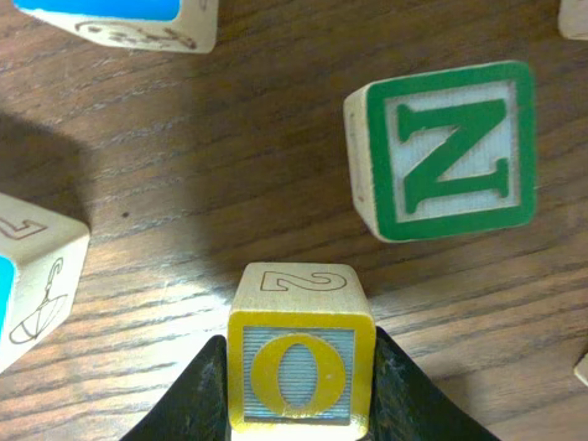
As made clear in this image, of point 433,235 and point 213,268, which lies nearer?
point 433,235

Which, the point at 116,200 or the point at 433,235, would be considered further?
the point at 116,200

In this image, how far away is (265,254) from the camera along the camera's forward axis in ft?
0.358

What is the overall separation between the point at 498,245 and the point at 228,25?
90 mm

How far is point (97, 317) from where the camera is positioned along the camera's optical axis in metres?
0.114

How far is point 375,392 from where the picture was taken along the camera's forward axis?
0.084m

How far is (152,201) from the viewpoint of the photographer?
0.107 metres

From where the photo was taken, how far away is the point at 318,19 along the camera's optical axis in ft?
0.316

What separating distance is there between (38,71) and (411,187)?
0.096m

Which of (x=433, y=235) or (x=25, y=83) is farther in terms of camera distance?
(x=25, y=83)

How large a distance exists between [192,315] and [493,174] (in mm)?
84

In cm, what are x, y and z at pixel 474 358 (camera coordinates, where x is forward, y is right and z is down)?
(11.6, 5.2, 4.0)

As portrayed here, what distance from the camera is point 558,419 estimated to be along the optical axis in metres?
0.119

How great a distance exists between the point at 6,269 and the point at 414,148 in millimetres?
83

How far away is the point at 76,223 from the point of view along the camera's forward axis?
10.6 cm

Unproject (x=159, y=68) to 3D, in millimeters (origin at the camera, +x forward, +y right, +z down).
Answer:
(99, -34, -38)

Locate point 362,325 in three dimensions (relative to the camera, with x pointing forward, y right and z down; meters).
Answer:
(0.083, 0.014, 0.021)

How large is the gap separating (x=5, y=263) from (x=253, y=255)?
0.056 m

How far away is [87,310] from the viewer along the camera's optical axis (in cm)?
11.3

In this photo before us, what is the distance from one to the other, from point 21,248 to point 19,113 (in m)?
0.041

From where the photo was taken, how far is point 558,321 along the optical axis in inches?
4.43
